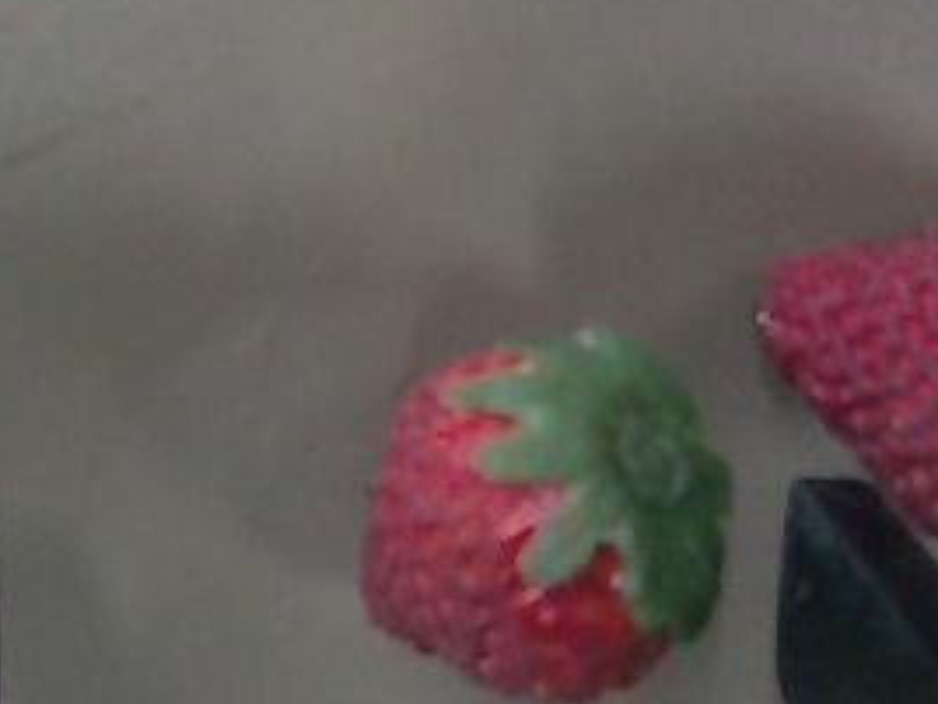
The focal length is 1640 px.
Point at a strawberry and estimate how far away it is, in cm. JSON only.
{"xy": [547, 488], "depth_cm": 13.0}
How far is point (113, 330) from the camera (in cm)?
15.3
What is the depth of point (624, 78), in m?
0.148
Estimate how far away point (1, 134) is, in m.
0.146
